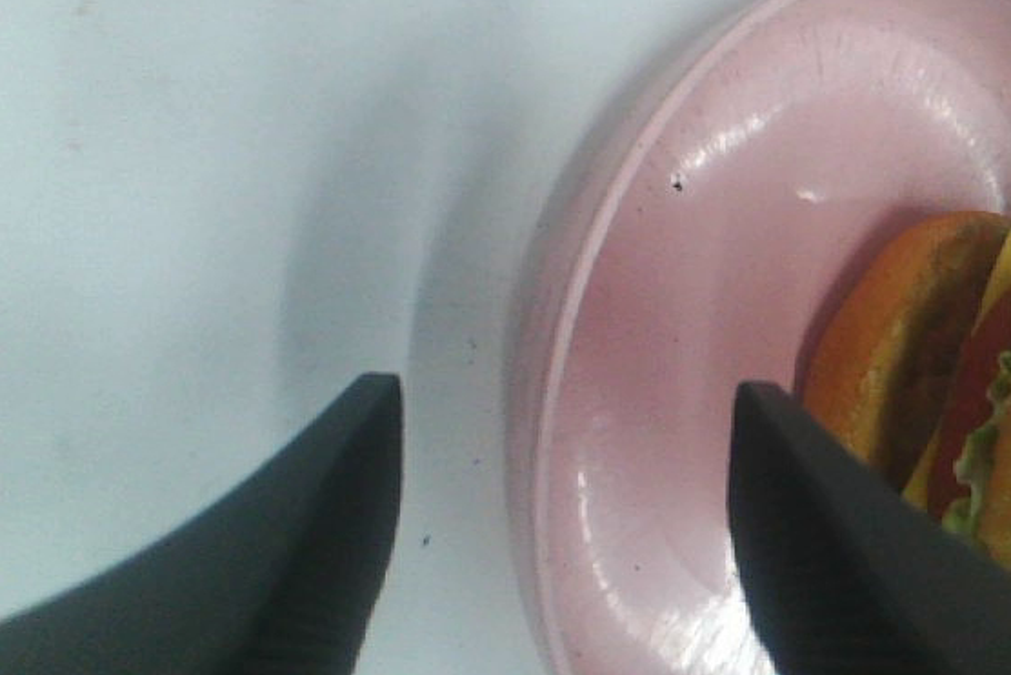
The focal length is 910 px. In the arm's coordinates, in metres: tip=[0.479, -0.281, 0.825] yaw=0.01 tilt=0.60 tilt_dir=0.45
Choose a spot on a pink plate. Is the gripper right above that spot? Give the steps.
Pink plate: pixel (724, 202)
Going straight down, the gripper lands at: (398, 334)
Gap right in the picture ≈ 0.070 m
Gap up in the picture ≈ 0.022 m
Picture right, in the arm's axes = (cos(yaw), sin(yaw)) = (cos(0.01), sin(0.01)) = (1.000, 0.010)
Picture up, in the arm's axes = (-sin(yaw), cos(yaw)) = (-0.010, 1.000)
Move = gap right × picture right + gap up × picture up = 0.070 × (1.000, 0.010) + 0.022 × (-0.010, 1.000) = (0.070, 0.023) m
Target = tip + move = (0.479, -0.281) + (0.070, 0.023) = (0.549, -0.258) m
Length of the move = √(0.070² + 0.023²) = 0.074 m
Lined up (within 0.02 m)? 0.074 ≥ 0.02, so no
